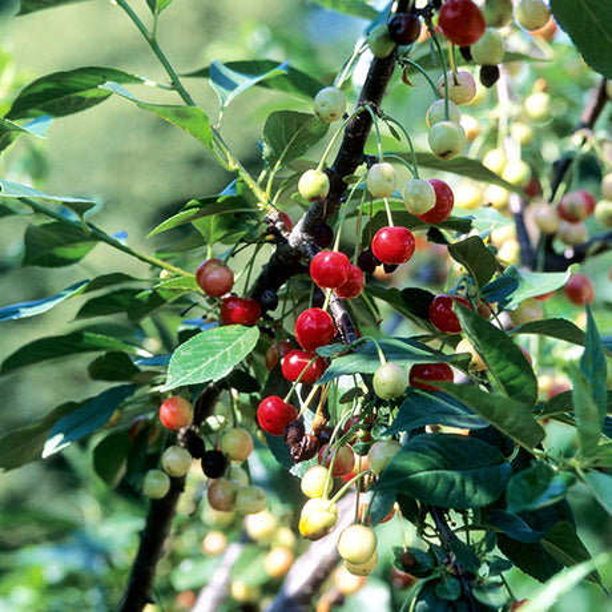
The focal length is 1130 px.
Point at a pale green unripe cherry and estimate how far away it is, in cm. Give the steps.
Location: (447, 140)
Edge pixels: (437, 156), (458, 124)
Span in the image = sqrt((458 - 437)^2 + (156 - 124)^2) = 38 px
Physical span ≈ 1.6 cm
Depth = focal length * physical span / span in the image = 1130 * 1.6 / 38 = 47.6 cm
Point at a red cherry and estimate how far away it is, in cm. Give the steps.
Location: (439, 202)
Edge pixels: (434, 222), (445, 182)
Span in the image = sqrt((445 - 434)^2 + (222 - 182)^2) = 41 px
Physical span ≈ 1.7 cm
Depth = focal length * physical span / span in the image = 1130 * 1.7 / 41 = 46.9 cm
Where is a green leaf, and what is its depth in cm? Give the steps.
Location: (67, 92)
Edge pixels: (7, 113), (145, 79)
Span in the image = sqrt((145 - 7)^2 + (113 - 79)^2) = 142 px
Physical span ≈ 7.3 cm
Depth = focal length * physical span / span in the image = 1130 * 7.3 / 142 = 58.1 cm
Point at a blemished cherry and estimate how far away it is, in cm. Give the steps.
Location: (302, 367)
Edge pixels: (281, 365), (325, 369)
Span in the image = sqrt((325 - 281)^2 + (369 - 365)^2) = 44 px
Physical span ≈ 1.8 cm
Depth = focal length * physical span / span in the image = 1130 * 1.8 / 44 = 46.2 cm
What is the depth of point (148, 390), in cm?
61.5
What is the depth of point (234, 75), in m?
0.61
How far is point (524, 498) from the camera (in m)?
0.36
